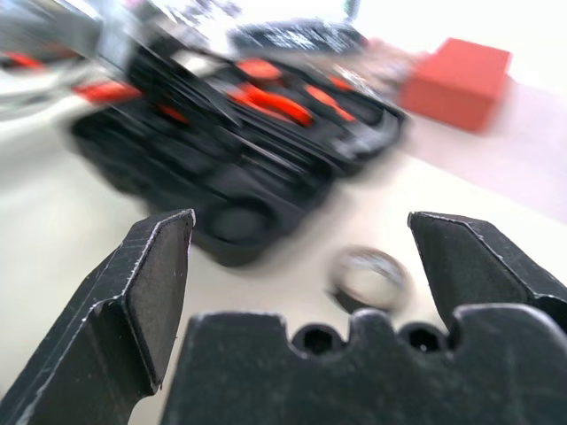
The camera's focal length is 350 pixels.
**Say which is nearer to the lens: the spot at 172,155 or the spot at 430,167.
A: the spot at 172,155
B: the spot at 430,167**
A

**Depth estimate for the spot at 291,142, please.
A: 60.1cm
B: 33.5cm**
B

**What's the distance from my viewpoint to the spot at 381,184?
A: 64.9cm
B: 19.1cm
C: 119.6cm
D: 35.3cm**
D

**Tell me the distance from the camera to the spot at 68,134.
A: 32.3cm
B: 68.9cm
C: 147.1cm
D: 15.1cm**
A

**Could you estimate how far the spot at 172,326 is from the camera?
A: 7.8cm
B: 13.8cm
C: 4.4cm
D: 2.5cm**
A

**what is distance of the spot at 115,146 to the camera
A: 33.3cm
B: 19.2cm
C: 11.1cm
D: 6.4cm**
A

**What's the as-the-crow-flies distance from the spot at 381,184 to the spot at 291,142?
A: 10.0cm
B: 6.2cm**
A

